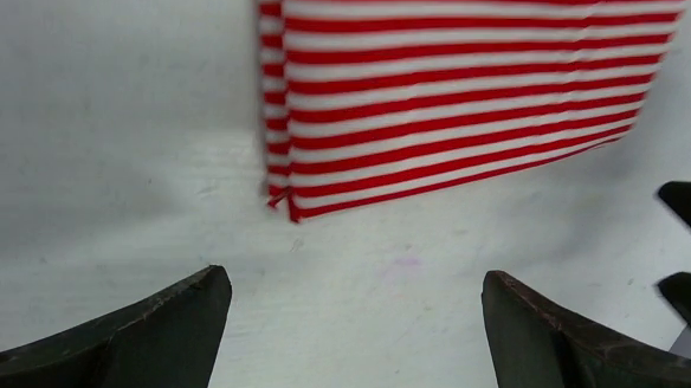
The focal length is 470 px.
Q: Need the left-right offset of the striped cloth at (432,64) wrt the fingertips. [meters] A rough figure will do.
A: 0.03 metres to the right
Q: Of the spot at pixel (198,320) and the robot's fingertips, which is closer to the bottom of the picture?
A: the spot at pixel (198,320)
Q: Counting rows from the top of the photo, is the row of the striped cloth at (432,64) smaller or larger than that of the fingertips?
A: smaller
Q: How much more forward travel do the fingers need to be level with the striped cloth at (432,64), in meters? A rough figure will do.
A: 0.08 metres
